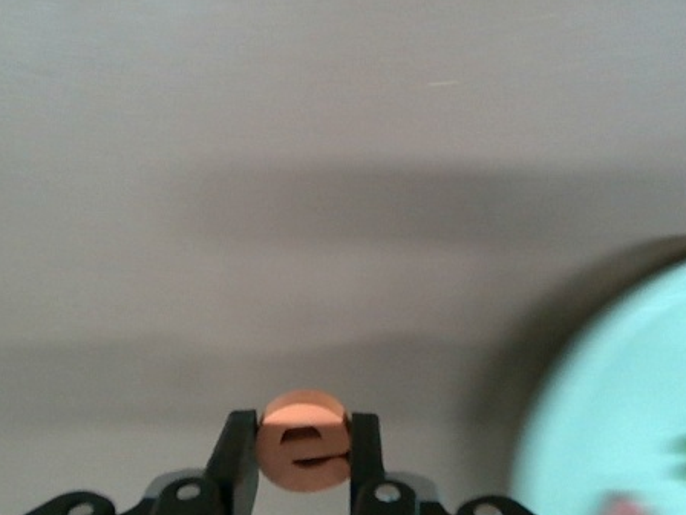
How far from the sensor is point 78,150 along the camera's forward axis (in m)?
0.212

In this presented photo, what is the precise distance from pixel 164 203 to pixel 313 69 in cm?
7.4

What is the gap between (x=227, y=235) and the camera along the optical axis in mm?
226

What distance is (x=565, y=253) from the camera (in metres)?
0.240

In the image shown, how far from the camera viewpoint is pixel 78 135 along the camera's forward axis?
0.211 meters

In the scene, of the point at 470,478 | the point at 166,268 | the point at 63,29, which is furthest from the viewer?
the point at 470,478

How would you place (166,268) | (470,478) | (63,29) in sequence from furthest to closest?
(470,478), (166,268), (63,29)

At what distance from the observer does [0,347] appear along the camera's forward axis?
22.9 centimetres

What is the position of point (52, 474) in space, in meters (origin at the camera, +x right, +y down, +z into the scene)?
(-0.119, 0.089, 0.246)

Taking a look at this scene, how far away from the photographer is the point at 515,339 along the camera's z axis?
248mm

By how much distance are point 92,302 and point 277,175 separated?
0.284ft

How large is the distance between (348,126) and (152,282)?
0.096 m

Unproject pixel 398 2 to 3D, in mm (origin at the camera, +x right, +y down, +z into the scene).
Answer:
(20, -92, 209)

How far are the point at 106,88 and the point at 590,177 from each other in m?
0.186

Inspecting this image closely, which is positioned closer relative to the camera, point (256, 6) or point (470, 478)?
point (256, 6)

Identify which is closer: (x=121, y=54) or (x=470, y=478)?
(x=121, y=54)

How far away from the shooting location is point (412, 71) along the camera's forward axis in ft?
0.708

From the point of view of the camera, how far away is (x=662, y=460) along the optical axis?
26.6 centimetres

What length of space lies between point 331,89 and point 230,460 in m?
0.135

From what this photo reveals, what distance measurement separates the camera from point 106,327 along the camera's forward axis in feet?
0.758

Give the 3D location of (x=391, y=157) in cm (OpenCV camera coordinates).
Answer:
(1.8, -3.8, 22.4)

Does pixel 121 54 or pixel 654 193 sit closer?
pixel 121 54

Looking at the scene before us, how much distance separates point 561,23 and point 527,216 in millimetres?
74
